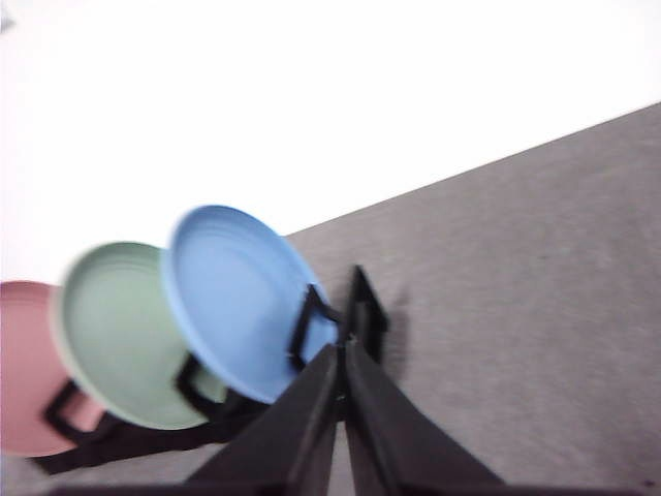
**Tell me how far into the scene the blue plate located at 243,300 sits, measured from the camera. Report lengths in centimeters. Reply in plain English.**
The camera sees the blue plate located at 243,300 at a depth of 43.5 centimeters.

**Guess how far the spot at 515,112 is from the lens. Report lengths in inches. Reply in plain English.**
The depth of the spot at 515,112 is 26.9 inches.

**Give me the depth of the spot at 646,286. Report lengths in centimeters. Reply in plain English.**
Relative to the camera, the spot at 646,286 sits at a depth of 38.5 centimeters.

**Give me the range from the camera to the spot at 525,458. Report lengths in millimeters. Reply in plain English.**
Looking through the camera, the spot at 525,458 is about 306 millimeters away.

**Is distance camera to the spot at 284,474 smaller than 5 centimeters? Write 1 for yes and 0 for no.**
0

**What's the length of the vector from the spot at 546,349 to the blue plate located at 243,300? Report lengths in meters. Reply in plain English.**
The straight-line distance between the spot at 546,349 and the blue plate located at 243,300 is 0.264 meters.

